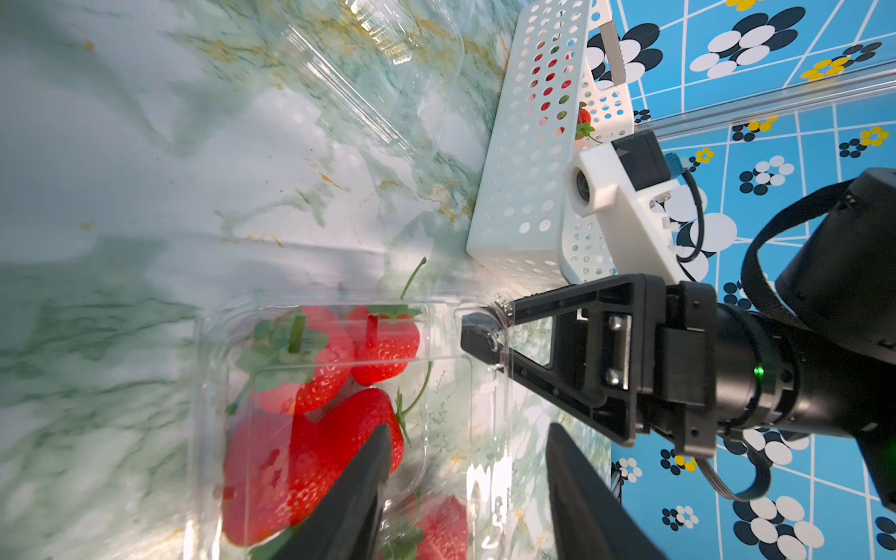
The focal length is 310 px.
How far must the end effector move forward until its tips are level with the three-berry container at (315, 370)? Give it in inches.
1.3 in.
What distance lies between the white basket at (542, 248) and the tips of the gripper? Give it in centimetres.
13.5 cm.
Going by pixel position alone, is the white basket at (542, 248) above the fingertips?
Yes.
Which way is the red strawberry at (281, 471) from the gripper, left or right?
Left.
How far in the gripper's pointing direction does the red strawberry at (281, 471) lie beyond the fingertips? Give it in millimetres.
7 mm.
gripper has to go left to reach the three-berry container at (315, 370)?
Yes.
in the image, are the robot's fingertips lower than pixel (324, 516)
No.
